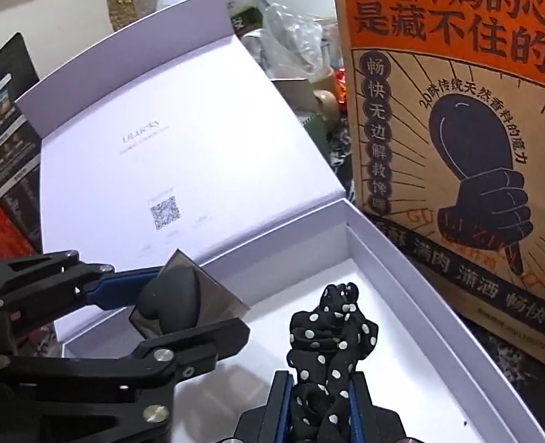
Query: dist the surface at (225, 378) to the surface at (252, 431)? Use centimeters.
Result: Just about 13.1 centimetres.
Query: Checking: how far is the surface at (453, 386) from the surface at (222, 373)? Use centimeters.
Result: Straight line: 14.3 centimetres.
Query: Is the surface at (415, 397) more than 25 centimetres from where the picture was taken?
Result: no
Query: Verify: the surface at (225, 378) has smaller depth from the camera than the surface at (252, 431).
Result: no
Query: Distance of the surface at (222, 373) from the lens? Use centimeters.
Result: Close to 20.5 centimetres.
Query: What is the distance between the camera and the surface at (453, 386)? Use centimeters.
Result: 14.7 centimetres or so.
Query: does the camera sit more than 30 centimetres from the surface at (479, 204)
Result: no
